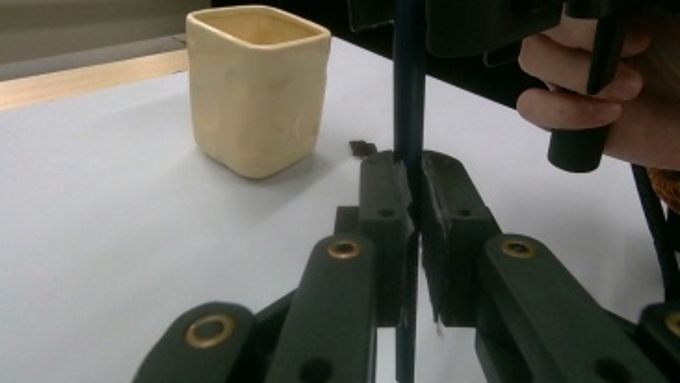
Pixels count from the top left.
> From this photo, how wide is the beige cup, in meters? Digits only.
0.098
> Can u tell how long the beige cup is
Measure in meters. Digits only.
0.139
> From the camera, how far is the beige cup, in meters? Digits only.
0.254
